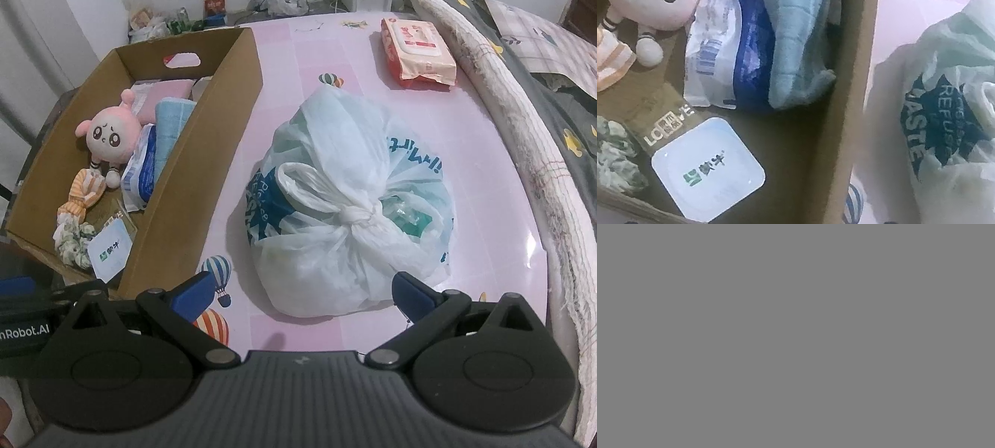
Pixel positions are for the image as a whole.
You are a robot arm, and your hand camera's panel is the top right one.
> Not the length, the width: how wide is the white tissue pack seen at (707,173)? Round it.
6 cm
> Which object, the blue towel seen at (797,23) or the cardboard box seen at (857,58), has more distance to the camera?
The blue towel
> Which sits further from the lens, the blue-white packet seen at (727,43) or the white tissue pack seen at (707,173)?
The blue-white packet
